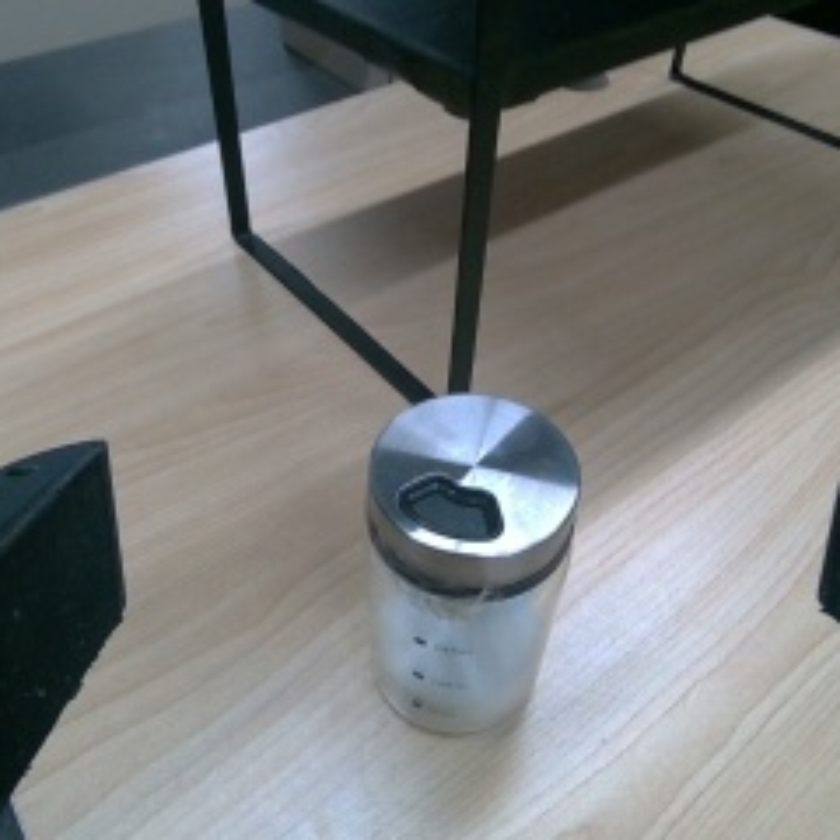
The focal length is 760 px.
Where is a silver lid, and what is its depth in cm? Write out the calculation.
Pixel: (474, 463)
Edge pixels: (369, 495), (575, 495)
Apparent size = 575 - 369 = 206 px
Actual size ≈ 6.9 cm
Depth = focal length · actual size / apparent size = 760 · 6.9 / 206 = 25.5 cm
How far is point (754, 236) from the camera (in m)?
0.606
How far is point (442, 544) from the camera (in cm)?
24.0
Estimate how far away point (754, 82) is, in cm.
83.3
